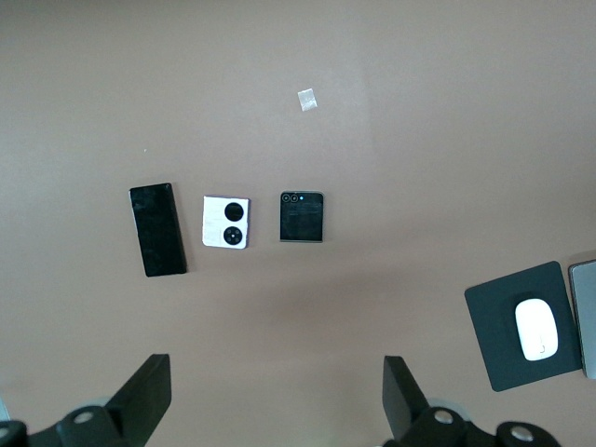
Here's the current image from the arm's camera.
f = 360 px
- Where is the small black phone seen at (301,216) vertically relative to where my hand is pointing, in the wrist camera image?
A: down by 1.6 inches B: up by 1.6 inches
- B
- What depth would a depth sensor at the camera report for the small black phone seen at (301,216)?
A: 6.4 inches B: 12.4 inches C: 23.7 inches
- C
- I'm aiming for the small black phone seen at (301,216): left or right from here?
A: left B: right
- B
